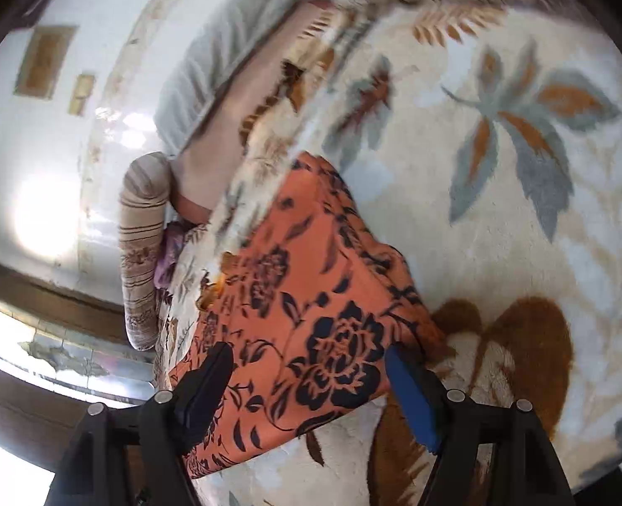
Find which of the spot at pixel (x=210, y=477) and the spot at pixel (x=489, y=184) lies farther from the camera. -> the spot at pixel (x=210, y=477)
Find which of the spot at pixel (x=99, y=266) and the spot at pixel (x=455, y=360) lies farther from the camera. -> the spot at pixel (x=99, y=266)
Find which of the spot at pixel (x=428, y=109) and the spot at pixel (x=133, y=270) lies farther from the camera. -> the spot at pixel (x=133, y=270)
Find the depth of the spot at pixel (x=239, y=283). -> 30.6 cm
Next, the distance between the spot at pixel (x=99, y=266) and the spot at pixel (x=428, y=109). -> 154.7 cm
